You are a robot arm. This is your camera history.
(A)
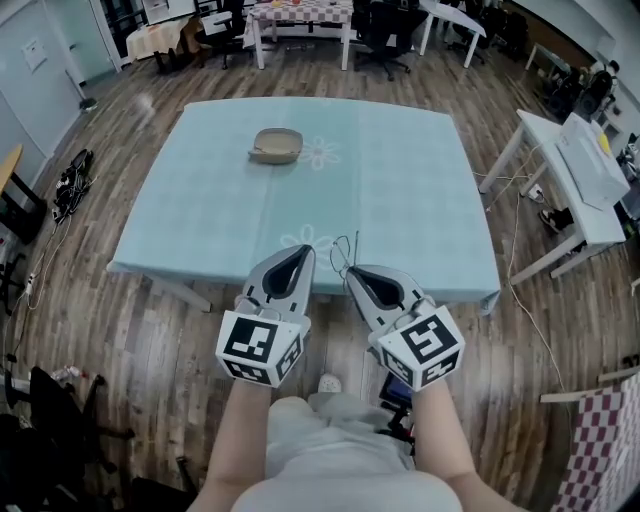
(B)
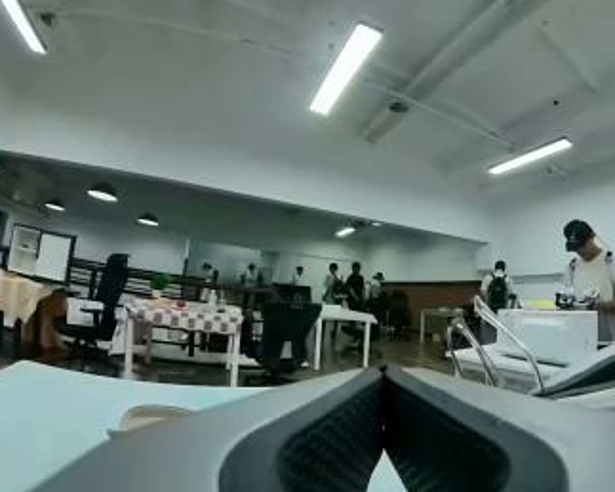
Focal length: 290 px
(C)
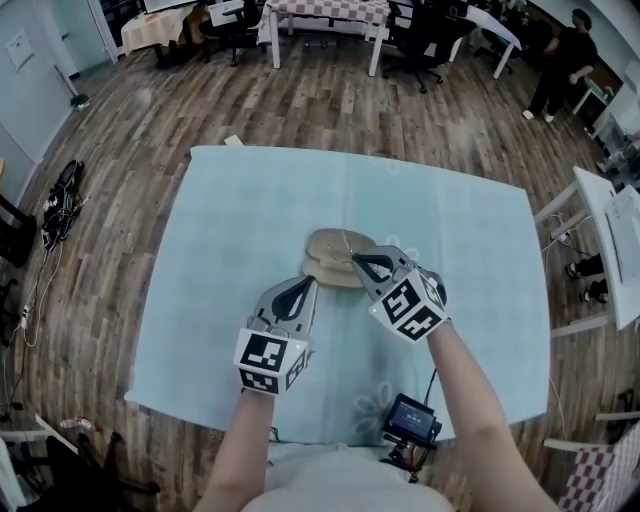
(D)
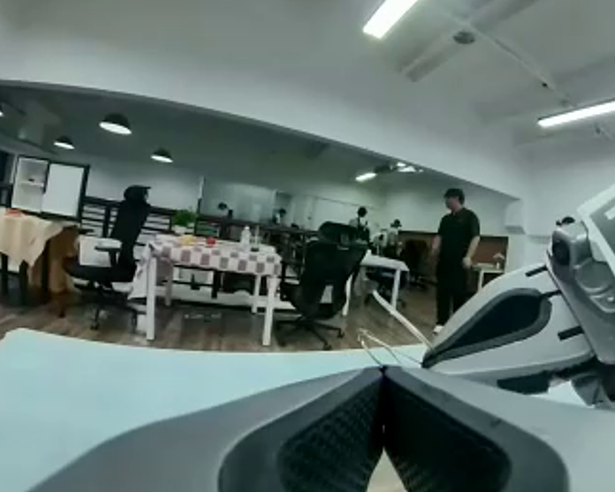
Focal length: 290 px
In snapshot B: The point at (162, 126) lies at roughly 3.4 m from the camera.
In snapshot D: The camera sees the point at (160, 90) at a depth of 2.8 m.
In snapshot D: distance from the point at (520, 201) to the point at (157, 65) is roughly 5.8 m
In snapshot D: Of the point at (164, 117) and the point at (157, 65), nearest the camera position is the point at (157, 65).
